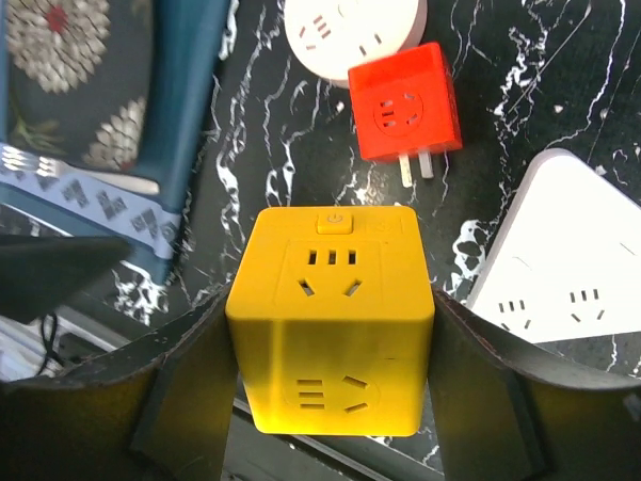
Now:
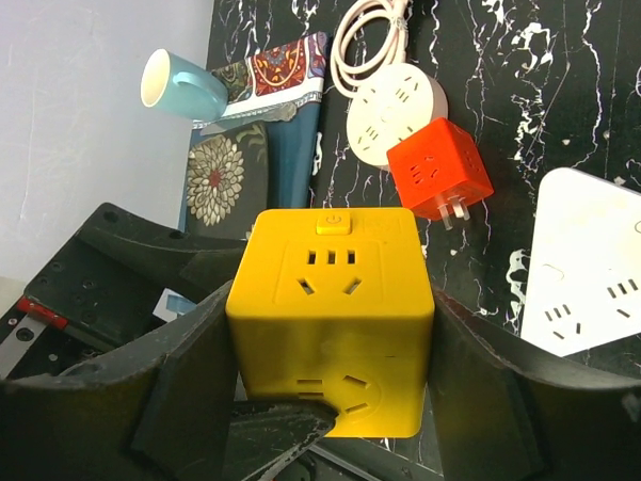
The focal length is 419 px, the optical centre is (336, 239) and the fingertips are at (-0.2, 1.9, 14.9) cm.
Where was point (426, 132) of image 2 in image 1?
[410, 60]
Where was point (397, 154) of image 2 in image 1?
[363, 76]
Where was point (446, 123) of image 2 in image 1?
[441, 53]
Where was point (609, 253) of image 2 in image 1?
[585, 259]
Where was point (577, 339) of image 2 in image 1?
[523, 333]
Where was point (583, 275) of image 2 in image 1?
[550, 275]
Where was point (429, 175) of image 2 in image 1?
[404, 120]
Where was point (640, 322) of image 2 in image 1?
[588, 328]
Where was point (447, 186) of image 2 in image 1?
[427, 141]
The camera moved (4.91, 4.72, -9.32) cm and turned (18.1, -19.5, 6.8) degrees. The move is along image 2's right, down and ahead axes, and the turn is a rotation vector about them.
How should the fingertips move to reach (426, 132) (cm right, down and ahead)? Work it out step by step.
Match in image 1: (410, 60)
Lens distortion: small
Without the rotation = (410, 60) rotated by (-18.1, 19.5, -6.8) degrees = (544, 175)
Shift in x = 544 − 426 = 118 px
Pixels from centre = 544 − 336 = 208 px
Depth = (focal length × move right − pixels from centre × move ahead) ÷ shift = (419 × 4.91 − 208 × (-9.32)) ÷ 118 = (2057.29 − (-1938.56)) ÷ 118 = 3995.85 ÷ 118 = 33.9 cm
Right of the camera = (x − centre x) × depth ÷ focal length = (426 − 336) × 33.9 ÷ 419 = 7.3 cm
Down from the camera = (y − centre y) × depth ÷ focal length = (132 − 239) × 33.9 ÷ 419 = -8.7 cm
From the fingertips = (right, down, depth) − fingertips = (7.3, -8.7, 33.9) − (-0.2, 1.9, 14.9) = (7.5, -10.6, 19.0) cm
Is that point where the fingertips would close? no
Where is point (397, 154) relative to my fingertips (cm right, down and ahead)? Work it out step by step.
Match in image 1: (363, 76)
Lens distortion: small
Without the rotation = (363, 76) rotated by (-18.1, 19.5, -6.8) degrees = (496, 200)
Shift in x = 496 − 397 = 99 px
Pixels from centre = 496 − 336 = 160 px
Depth = (focal length × move right − pixels from centre × move ahead) ÷ shift = (419 × 4.91 − 160 × (-9.32)) ÷ 99 = (2057.29 − (-1491.2)) ÷ 99 = 3548.49 ÷ 99 = 35.8 cm
Right of the camera = (x − centre x) × depth ÷ focal length = (397 − 336) × 35.8 ÷ 419 = 5.2 cm
Down from the camera = (y − centre y) × depth ÷ focal length = (154 − 239) × 35.8 ÷ 419 = -7.3 cm
From the fingertips = (right, down, depth) − fingertips = (5.2, -7.3, 35.8) − (-0.2, 1.9, 14.9) = (5.4, -9.2, 20.9) cm
Is that point where the fingertips would close? no
